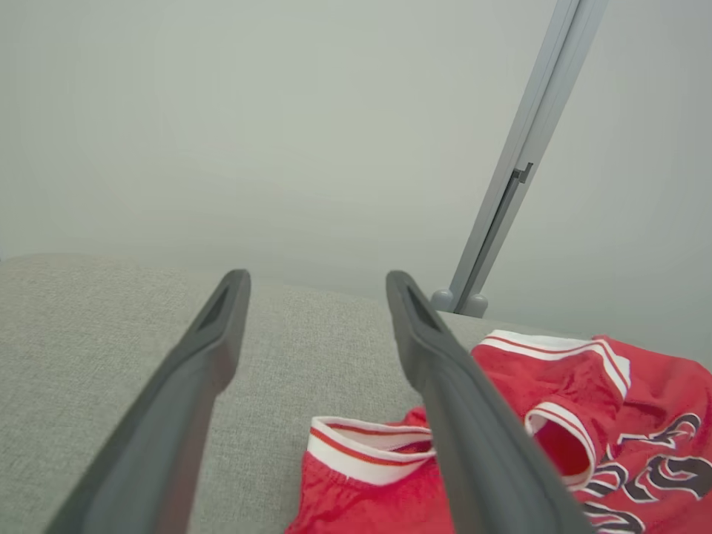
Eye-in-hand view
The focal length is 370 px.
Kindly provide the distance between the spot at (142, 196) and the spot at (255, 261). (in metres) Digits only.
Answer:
0.242
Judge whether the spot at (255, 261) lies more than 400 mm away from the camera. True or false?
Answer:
true
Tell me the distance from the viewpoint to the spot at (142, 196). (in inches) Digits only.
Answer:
25.2
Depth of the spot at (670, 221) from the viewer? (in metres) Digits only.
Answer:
0.644
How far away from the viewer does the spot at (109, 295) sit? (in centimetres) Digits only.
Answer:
33.0
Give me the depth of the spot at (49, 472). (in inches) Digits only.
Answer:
7.3
